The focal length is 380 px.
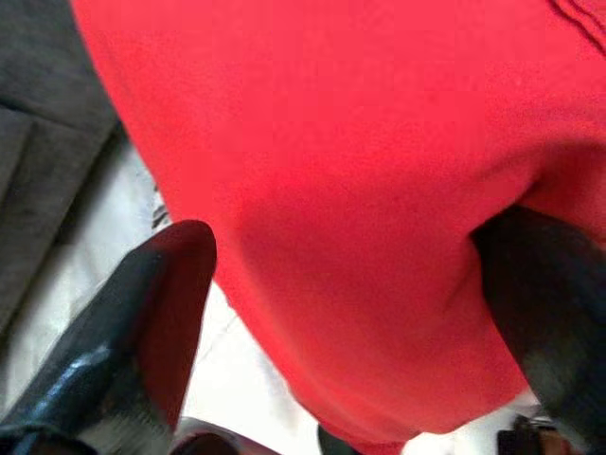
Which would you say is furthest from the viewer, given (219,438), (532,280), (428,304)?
(219,438)

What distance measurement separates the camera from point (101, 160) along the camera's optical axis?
85.9 cm

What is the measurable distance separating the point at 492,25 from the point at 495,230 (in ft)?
0.131

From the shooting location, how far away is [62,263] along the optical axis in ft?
2.972

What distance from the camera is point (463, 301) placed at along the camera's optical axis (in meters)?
0.090

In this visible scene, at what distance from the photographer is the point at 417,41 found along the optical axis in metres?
0.073

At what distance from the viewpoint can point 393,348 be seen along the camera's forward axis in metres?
0.105

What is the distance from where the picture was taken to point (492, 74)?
0.071 metres

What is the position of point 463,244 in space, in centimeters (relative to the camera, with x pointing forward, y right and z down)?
(8.2, 3.5, 0.5)

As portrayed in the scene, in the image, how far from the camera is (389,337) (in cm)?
10.3

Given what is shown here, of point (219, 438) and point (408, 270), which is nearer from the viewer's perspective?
point (408, 270)

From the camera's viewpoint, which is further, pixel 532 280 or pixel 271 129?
pixel 271 129

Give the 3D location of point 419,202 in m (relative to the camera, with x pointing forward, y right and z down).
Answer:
(0.080, 0.025, -0.004)

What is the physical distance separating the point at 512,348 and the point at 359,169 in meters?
0.050

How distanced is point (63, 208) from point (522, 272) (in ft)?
2.946

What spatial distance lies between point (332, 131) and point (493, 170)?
0.112 feet

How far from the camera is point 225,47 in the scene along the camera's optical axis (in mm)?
95

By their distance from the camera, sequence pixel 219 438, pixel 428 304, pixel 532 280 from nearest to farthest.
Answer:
pixel 532 280 → pixel 428 304 → pixel 219 438

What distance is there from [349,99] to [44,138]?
80.6 cm

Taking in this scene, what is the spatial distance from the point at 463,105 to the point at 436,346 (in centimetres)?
6.1

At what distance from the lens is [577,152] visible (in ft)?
0.236

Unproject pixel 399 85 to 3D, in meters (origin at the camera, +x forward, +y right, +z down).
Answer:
(0.076, 0.019, -0.027)

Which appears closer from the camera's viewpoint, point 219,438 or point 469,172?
point 469,172
